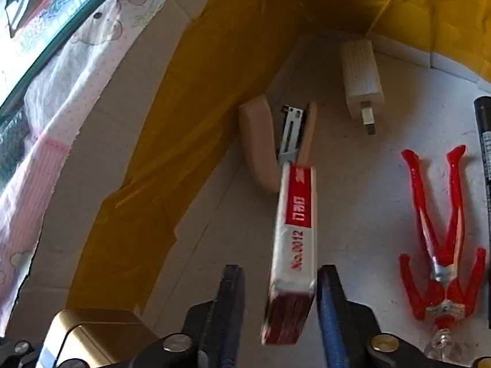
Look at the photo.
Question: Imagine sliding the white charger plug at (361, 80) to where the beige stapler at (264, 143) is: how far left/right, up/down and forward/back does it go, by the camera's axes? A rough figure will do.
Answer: Left 6 cm; down 4 cm; forward 1 cm.

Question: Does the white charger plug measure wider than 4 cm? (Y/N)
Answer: N.

